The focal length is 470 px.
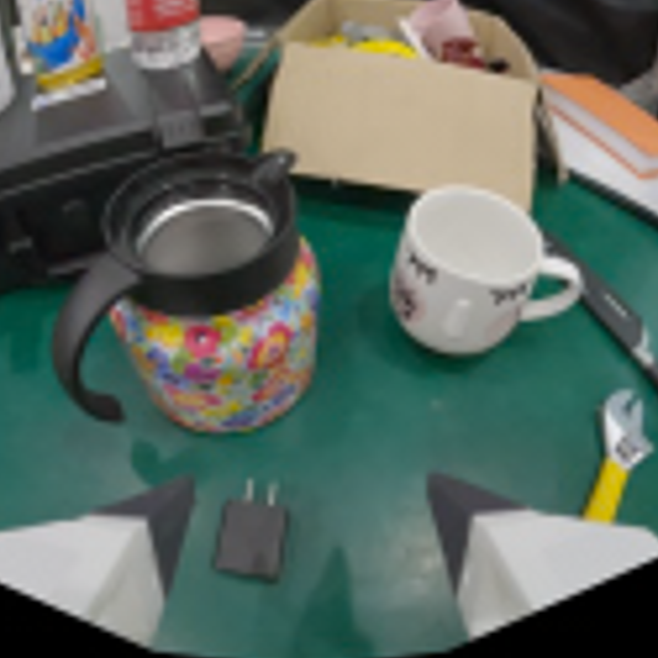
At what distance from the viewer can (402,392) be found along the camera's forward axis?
11.65 inches

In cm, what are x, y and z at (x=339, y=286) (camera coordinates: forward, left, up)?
(34.9, -0.8, 3.2)

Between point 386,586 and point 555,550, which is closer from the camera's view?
point 555,550

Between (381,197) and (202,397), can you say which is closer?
(202,397)

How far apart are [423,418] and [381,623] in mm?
132

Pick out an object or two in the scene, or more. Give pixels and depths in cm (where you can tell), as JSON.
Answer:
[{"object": "green table", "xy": [371, 455], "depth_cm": 27.0}, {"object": "small black plug adapter", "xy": [250, 529], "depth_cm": 22.0}, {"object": "yellow-handled wrench", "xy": [613, 460], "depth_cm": 25.3}, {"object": "cardboard box", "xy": [402, 97], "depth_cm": 34.8}, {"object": "black box", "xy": [81, 176], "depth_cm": 26.1}, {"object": "white mug", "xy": [476, 265]}]

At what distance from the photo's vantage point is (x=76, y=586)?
69 mm

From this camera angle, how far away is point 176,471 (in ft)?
0.834

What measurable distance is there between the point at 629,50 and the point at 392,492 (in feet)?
2.581

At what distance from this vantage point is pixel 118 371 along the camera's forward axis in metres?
0.291

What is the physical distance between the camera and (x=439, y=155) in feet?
1.147

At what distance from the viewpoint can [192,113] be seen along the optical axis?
0.798ft

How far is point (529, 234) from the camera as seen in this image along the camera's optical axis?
27.2cm

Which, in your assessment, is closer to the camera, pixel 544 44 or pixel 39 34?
pixel 39 34

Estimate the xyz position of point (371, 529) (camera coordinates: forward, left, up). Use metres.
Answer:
(0.241, -0.025, -0.114)

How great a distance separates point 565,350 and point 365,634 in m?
0.243

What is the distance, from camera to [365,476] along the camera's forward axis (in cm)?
26.1

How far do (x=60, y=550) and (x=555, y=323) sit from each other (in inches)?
13.79
